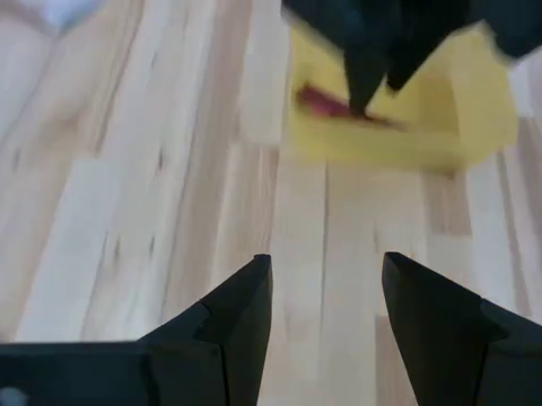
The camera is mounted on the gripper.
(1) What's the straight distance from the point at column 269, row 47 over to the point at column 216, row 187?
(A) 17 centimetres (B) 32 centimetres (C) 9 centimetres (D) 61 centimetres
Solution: A
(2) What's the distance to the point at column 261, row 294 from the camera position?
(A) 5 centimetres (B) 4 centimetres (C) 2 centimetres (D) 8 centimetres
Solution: D
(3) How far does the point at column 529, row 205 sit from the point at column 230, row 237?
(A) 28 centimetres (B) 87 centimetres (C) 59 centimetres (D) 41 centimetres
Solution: A
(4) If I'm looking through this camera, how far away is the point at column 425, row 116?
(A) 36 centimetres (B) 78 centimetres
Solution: A
